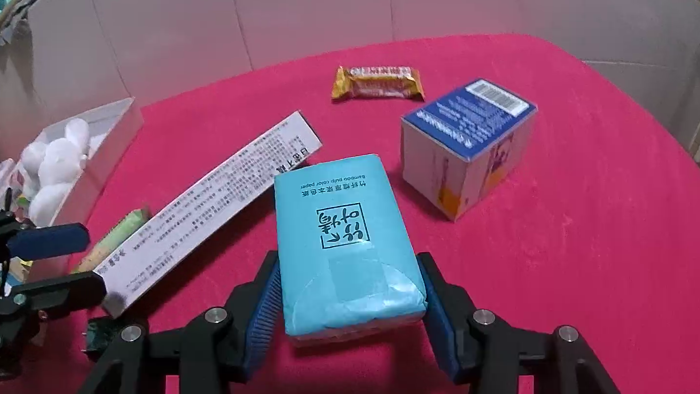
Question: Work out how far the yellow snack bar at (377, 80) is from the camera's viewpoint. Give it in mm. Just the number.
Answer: 265

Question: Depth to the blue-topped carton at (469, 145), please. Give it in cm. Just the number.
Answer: 14.3

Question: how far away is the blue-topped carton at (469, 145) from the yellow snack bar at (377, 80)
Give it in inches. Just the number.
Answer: 5.8

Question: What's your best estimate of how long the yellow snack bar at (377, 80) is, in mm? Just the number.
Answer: 83

